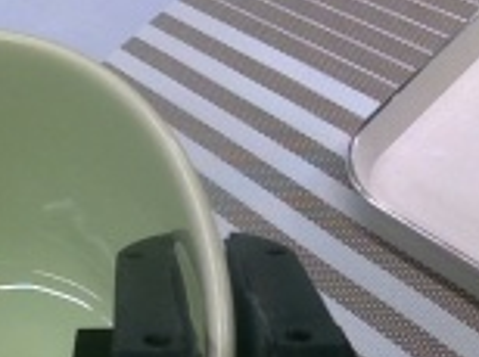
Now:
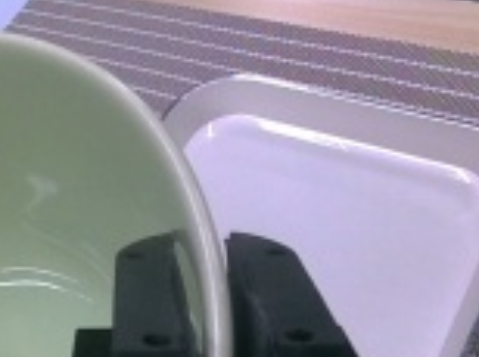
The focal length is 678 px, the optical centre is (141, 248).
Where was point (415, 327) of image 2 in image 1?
out of view
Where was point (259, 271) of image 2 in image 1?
on the gripper
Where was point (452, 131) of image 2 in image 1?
out of view
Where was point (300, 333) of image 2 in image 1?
on the gripper
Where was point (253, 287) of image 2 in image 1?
on the gripper
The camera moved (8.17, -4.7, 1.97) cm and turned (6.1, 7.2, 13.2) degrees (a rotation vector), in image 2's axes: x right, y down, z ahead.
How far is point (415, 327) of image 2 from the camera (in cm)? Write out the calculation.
Match in image 1: out of view, so can't triangulate
Depth by eye ≈ 23.9 cm
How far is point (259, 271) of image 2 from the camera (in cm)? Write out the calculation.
Match in image 1: it moves with the camera, so can't triangulate
Depth by eye ≈ 9.3 cm
